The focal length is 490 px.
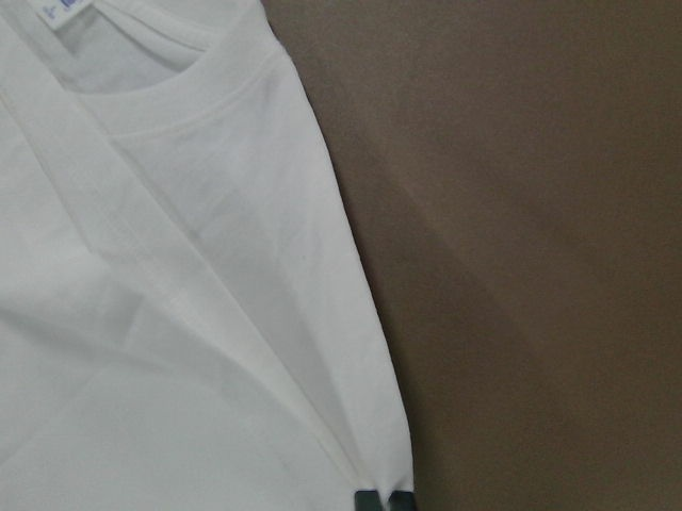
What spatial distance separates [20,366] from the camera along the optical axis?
0.732ft

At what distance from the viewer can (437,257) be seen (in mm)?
192

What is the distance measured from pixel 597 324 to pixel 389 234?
0.271 ft

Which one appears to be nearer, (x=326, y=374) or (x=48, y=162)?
(x=326, y=374)

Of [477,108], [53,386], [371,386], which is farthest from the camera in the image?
[53,386]

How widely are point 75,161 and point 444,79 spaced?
6.58 inches

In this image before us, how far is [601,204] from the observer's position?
0.597 feet

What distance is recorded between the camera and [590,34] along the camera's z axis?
187mm

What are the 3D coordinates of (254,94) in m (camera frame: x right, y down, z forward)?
(-0.038, -0.068, 0.210)

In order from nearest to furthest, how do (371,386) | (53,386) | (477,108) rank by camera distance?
(371,386), (477,108), (53,386)

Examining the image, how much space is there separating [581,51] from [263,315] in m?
0.161

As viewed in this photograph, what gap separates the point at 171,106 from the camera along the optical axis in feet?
0.714

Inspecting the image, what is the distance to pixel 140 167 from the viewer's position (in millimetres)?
218

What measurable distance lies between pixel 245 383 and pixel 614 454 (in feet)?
0.453

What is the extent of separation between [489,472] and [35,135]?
244 mm

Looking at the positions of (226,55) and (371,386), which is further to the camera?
(226,55)

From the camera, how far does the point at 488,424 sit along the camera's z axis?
0.183 m

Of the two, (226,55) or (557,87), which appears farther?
(226,55)

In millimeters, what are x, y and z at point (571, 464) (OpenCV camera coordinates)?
(83, 76, 177)

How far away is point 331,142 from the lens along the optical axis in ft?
0.669

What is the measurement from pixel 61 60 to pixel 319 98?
0.413 ft

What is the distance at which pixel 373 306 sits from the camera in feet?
0.606

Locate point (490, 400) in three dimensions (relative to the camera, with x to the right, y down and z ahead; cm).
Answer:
(5.5, 5.5, 18.4)
